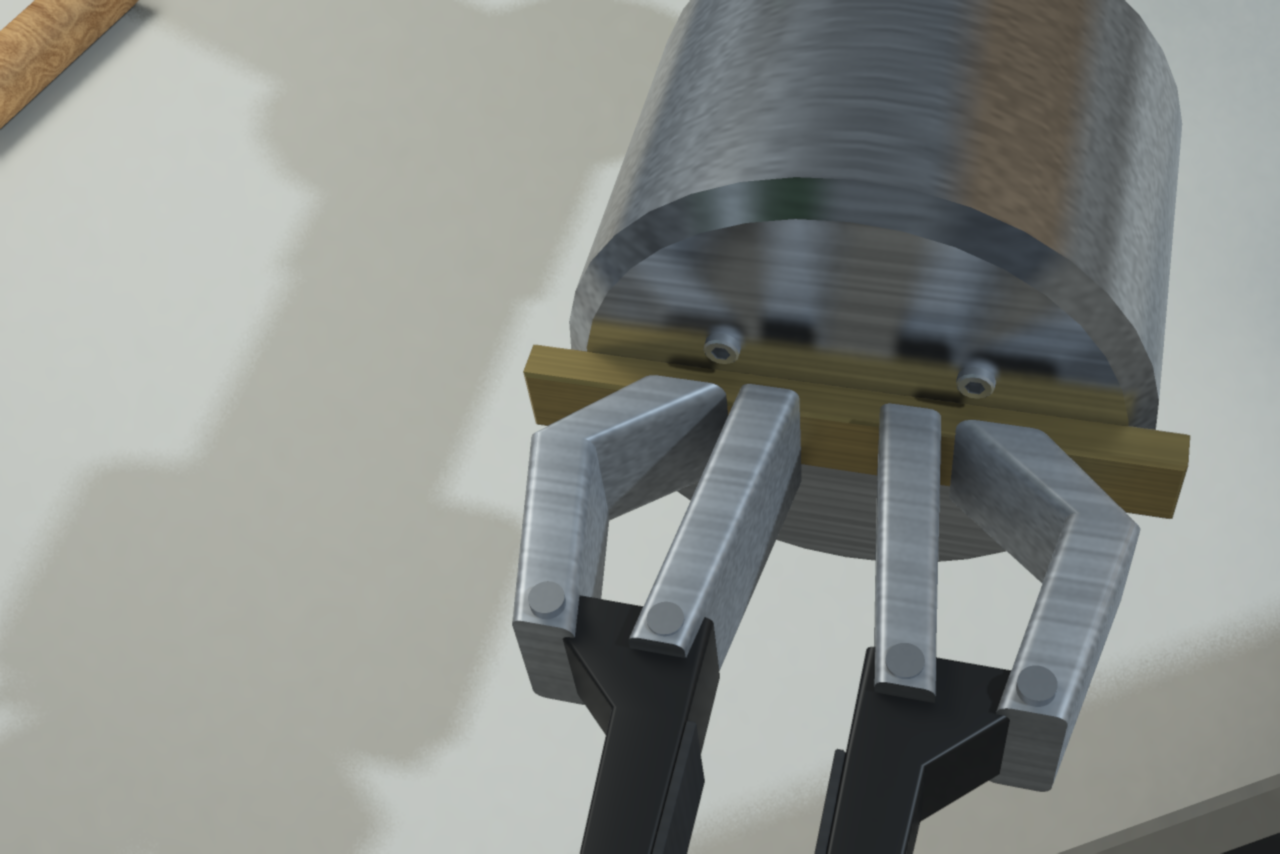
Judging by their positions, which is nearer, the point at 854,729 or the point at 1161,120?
the point at 854,729

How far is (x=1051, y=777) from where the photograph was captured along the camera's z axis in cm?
19.3

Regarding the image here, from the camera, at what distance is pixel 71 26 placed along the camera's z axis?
59.5 cm

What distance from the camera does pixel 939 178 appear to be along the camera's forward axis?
192mm

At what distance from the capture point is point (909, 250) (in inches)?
7.62

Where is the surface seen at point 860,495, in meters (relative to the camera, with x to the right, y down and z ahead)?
(0.033, 0.010, 0.237)

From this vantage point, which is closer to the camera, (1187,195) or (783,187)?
(783,187)

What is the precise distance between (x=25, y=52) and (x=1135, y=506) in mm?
496

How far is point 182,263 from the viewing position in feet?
1.722

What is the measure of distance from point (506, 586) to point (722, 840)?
0.305 feet

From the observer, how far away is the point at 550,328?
1.521 ft

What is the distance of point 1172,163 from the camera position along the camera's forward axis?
0.746 ft

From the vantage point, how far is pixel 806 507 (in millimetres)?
243

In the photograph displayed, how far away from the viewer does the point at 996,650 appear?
0.367 metres

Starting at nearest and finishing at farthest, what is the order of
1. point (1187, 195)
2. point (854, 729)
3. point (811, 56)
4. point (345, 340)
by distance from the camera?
point (854, 729) → point (811, 56) → point (1187, 195) → point (345, 340)

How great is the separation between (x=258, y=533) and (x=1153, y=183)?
298 millimetres

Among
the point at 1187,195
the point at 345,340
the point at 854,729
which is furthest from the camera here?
the point at 345,340

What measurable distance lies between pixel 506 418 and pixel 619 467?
23.3 centimetres

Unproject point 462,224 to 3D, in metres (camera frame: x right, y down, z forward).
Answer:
(-0.055, -0.063, 0.500)

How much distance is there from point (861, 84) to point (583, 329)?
0.051 metres

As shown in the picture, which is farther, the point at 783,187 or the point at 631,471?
the point at 631,471

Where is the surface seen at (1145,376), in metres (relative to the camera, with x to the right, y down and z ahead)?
(0.065, -0.006, 0.205)

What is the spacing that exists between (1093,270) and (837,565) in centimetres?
20.3
